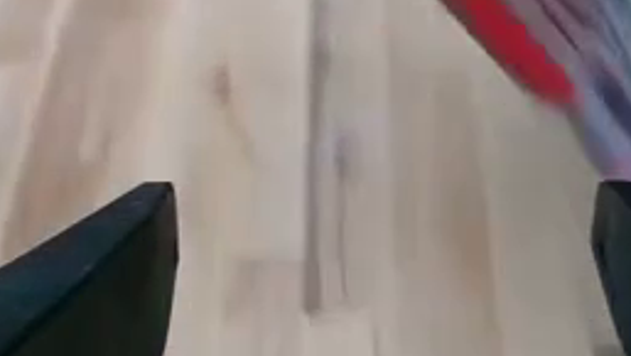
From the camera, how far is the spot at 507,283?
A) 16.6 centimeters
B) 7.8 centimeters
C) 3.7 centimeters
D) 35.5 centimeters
D
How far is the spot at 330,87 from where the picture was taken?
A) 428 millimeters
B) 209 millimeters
A
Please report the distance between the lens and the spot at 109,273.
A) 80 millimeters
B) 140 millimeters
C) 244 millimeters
A
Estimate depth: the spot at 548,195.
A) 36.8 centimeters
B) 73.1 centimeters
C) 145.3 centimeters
A
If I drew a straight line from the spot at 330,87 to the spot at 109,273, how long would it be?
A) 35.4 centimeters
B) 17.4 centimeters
A
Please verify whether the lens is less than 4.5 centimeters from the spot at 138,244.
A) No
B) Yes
A
